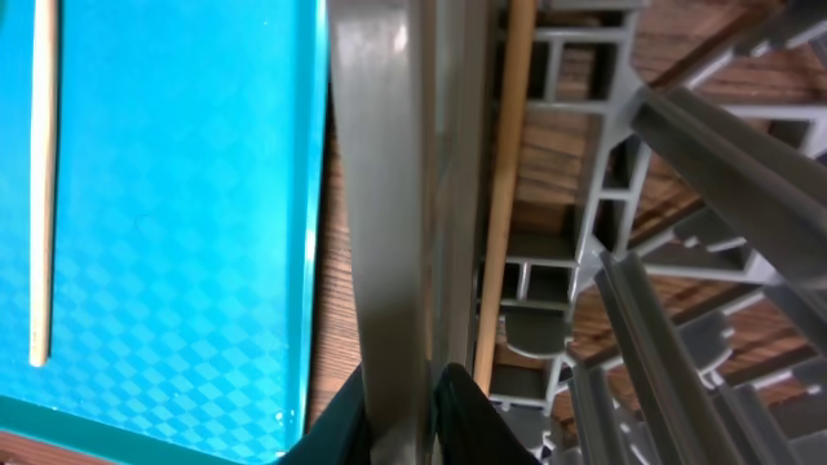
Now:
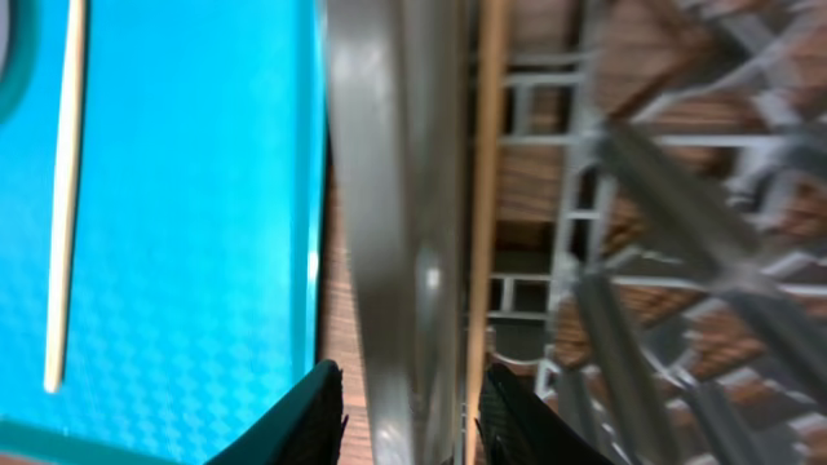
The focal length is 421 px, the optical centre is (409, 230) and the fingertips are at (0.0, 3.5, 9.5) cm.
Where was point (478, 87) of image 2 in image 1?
[508, 41]
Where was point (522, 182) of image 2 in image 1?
[546, 157]
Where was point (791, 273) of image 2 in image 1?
out of view
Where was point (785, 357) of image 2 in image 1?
out of view
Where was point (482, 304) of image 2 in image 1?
[496, 291]
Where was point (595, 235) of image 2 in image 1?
[627, 219]
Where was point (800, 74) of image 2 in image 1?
out of view
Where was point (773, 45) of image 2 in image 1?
out of view
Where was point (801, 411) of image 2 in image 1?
out of view
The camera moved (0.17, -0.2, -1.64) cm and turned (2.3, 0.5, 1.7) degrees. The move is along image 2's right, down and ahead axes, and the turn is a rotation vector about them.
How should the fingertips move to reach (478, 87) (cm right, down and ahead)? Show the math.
Match in image 1: (508, 41)
Lens distortion: small
Without the rotation = (508, 41) rotated by (-2.3, -0.5, -1.7) degrees = (497, 59)
Shift in y = 59 - 87 = -28 px
Pixels from centre = 59 - 230 = -171 px
Depth = (focal length × move down - pixels from centre × move ahead) / shift = (421 × (-0.2) - (-171) × (-1.64)) / (-28) = (-84.2 - 280.44) / (-28) = -364.64 / (-28) = 13.0 cm
Right of the camera = (x - centre x) × depth / focal length = (478 - 409) × 13.0 / 421 = 2.1 cm
Down from the camera = (y - centre y) × depth / focal length = (87 - 230) × 13.0 / 421 = -4.4 cm
Offset = (right, down, depth) - fingertips = (2.1, -4.4, 13.0) - (0.0, 3.5, 9.5) = (2.1, -7.9, 3.5) cm
Would the fingertips close on that exact spot? no
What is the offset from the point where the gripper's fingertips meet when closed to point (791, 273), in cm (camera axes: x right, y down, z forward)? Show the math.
Match in image 1: out of view, so can't triangulate
Estimated depth ≈ 14.7 cm
Right of the camera ≈ 13.5 cm
Down from the camera ≈ 1.5 cm
Offset = (right, down, depth) - fingertips = (13.5, 1.5, 14.7) - (0.0, 3.5, 9.5) = (13.5, -2.0, 5.2) cm
Would the fingertips close on that exact spot? no
